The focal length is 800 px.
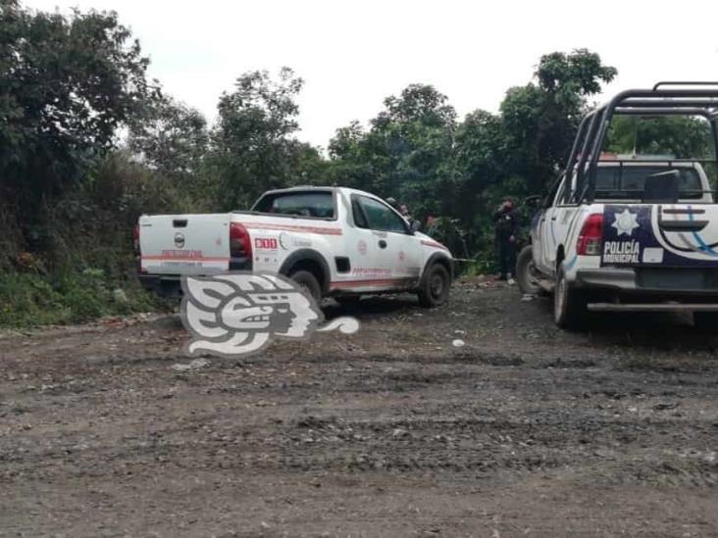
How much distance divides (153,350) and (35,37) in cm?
559

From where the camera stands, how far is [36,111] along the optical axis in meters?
11.0

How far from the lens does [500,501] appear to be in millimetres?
3730

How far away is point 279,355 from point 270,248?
1841 millimetres

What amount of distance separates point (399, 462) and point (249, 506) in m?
0.94

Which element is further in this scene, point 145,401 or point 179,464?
point 145,401

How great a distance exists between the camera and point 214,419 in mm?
5055

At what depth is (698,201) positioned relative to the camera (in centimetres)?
865

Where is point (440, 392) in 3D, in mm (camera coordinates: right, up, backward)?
(603, -911, -5863)

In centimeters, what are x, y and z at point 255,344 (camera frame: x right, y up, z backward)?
(-100, -73, -771)

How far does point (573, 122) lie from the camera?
17.2 metres

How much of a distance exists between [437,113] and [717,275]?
19205mm

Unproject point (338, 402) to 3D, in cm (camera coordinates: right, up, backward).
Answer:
(-14, -93, -553)

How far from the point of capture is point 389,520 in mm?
3512

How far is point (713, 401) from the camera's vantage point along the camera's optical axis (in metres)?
5.67

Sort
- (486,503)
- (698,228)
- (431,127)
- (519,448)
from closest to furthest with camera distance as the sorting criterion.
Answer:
1. (486,503)
2. (519,448)
3. (698,228)
4. (431,127)

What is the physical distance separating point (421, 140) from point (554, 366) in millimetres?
14315

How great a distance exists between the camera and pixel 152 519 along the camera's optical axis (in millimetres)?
3500

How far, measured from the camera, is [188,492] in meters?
3.82

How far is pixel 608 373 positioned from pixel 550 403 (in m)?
1.25

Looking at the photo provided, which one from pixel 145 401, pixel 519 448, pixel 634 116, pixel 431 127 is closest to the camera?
pixel 519 448

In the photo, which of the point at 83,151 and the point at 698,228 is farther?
the point at 83,151
